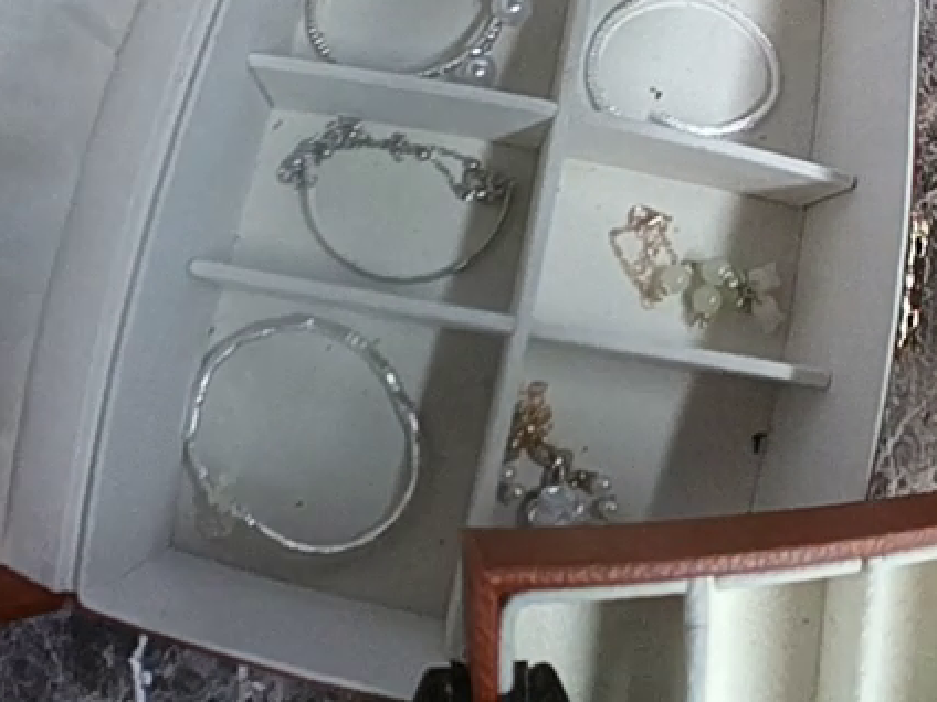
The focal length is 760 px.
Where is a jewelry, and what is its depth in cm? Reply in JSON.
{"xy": [224, 506], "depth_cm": 19.5}
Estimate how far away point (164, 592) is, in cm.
16.0
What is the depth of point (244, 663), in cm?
13.8
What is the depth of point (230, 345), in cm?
19.8
